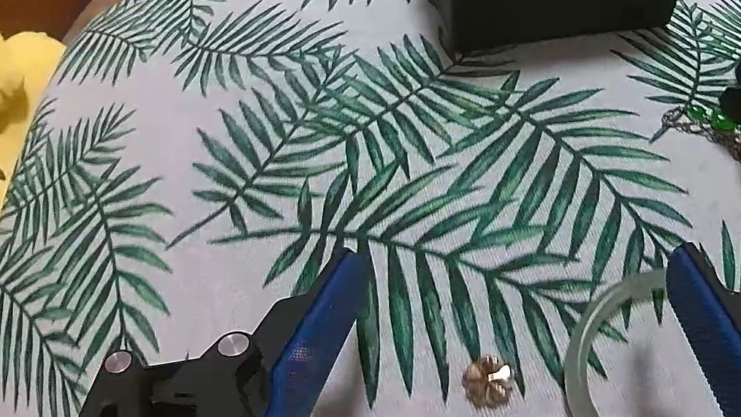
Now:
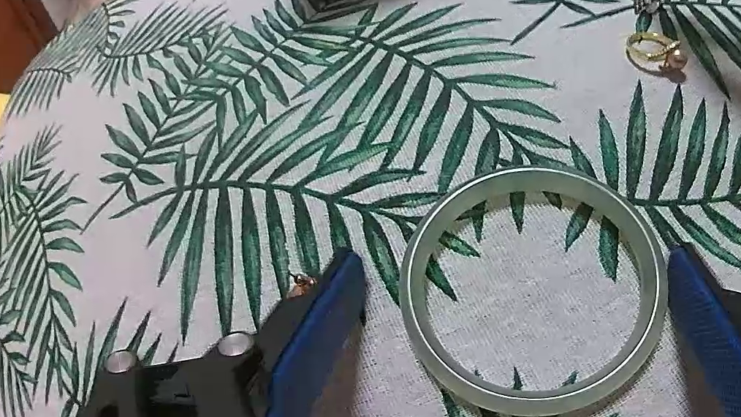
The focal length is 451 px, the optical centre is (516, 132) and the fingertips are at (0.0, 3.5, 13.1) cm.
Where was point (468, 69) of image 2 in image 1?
[613, 162]
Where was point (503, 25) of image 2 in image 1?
[641, 120]
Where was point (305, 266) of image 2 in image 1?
[463, 337]
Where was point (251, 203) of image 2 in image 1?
[398, 264]
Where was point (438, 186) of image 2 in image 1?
[592, 275]
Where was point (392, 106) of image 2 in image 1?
[545, 188]
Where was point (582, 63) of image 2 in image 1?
[708, 172]
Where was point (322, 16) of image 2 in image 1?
[461, 70]
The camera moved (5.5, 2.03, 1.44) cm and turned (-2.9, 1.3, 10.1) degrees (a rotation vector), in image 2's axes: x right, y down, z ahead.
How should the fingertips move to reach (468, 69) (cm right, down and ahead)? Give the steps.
In image 1: (613, 162)
Lens distortion: small
Corrected for the turn = (613, 162) rotated by (2.9, -1.3, -10.1) degrees = (604, 123)
Shift in x = 604 − 468 = 136 px
Pixels from centre = 604 − 516 = 88 px
Depth = (focal length × move right − pixels from centre × move ahead) / shift = (451 × 5.5 − 88 × 1.44) / 136 = (2480.5 − 126.72) / 136 = 2353.78 / 136 = 17.3 cm
Right of the camera = (x − centre x) × depth / focal length = (468 − 516) × 17.3 / 451 = -1.8 cm
Down from the camera = (y − centre y) × depth / focal length = (69 − 132) × 17.3 / 451 = -2.4 cm
From the fingertips = (right, down, depth) − fingertips = (-1.8, -2.4, 17.3) − (0.0, 3.5, 13.1) = (-1.8, -5.9, 4.2) cm
Would the fingertips close on that exact spot? no
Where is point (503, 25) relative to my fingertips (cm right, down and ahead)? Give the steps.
In image 1: (641, 120)
Lens distortion: small
Corrected for the turn = (641, 120) rotated by (2.9, -1.3, -10.1) degrees = (625, 77)
Shift in x = 625 − 503 = 122 px
Pixels from centre = 625 − 516 = 109 px
Depth = (focal length × move right − pixels from centre × move ahead) / shift = (451 × 5.5 − 109 × 1.44) / 122 = (2480.5 − 156.96) / 122 = 2323.54 / 122 = 19.0 cm
Right of the camera = (x − centre x) × depth / focal length = (503 − 516) × 19.0 / 451 = -0.5 cm
Down from the camera = (y − centre y) × depth / focal length = (25 − 132) × 19.0 / 451 = -4.5 cm
From the fingertips = (right, down, depth) − fingertips = (-0.5, -4.5, 19.0) − (0.0, 3.5, 13.1) = (-0.5, -8.0, 5.9) cm
Would the fingertips close on that exact spot? no
